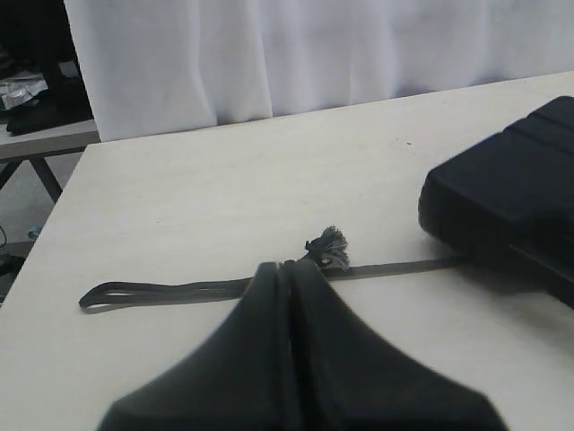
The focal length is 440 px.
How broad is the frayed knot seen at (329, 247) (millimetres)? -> 37mm
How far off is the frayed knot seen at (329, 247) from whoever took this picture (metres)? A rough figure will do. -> 0.39m
